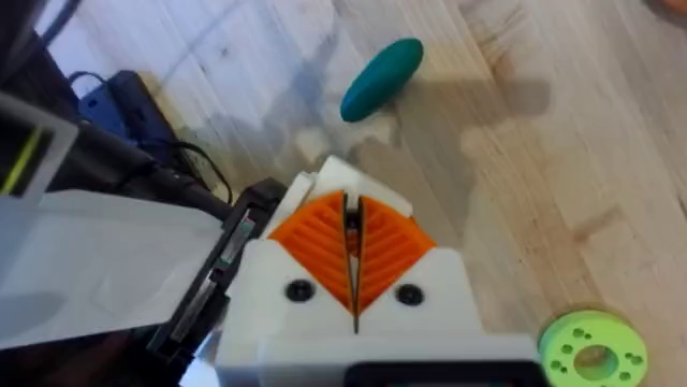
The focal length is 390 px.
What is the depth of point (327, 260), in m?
0.136
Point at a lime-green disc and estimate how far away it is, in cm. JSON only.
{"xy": [593, 349], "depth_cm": 37.4}
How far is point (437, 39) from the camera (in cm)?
34.0
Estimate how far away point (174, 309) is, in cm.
19.3
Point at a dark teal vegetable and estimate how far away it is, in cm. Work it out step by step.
Position in the image: (384, 75)
Opposite edges: (342, 118), (419, 41)
Apparent size = √((419 - 342)² + (118 - 41)²) = 109 px
Real size ≈ 8.9 cm
Depth = focal length × real size / apparent size = 390 × 8.9 / 109 = 31.8 cm
